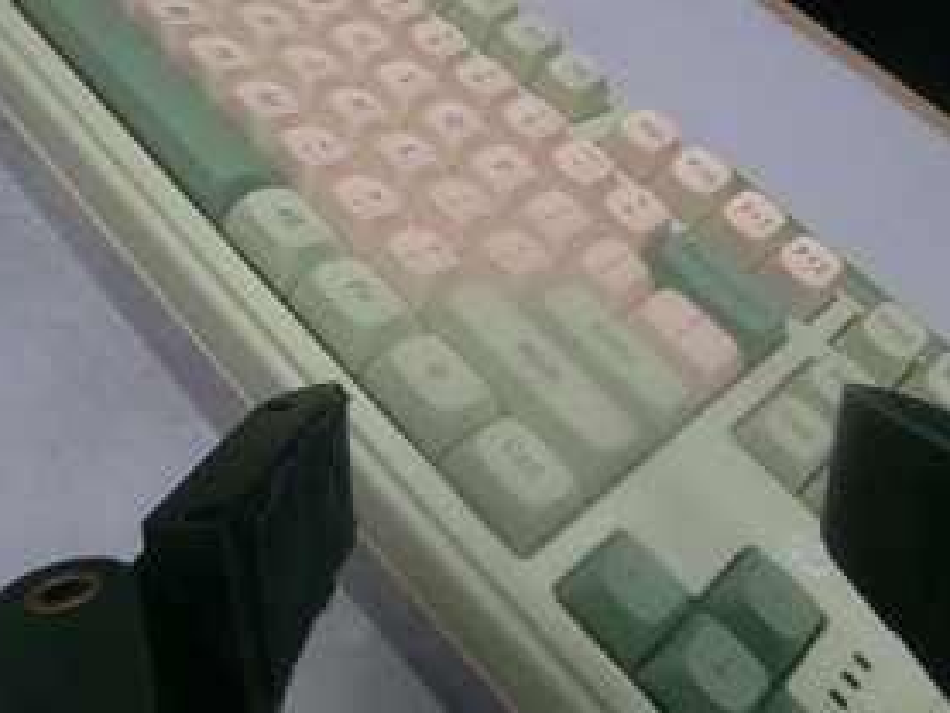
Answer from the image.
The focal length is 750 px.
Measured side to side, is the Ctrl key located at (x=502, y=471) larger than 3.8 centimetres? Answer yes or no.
No
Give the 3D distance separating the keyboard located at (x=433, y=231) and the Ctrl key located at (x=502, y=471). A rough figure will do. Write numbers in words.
Six centimetres
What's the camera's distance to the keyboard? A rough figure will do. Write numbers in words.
Seventeen centimetres
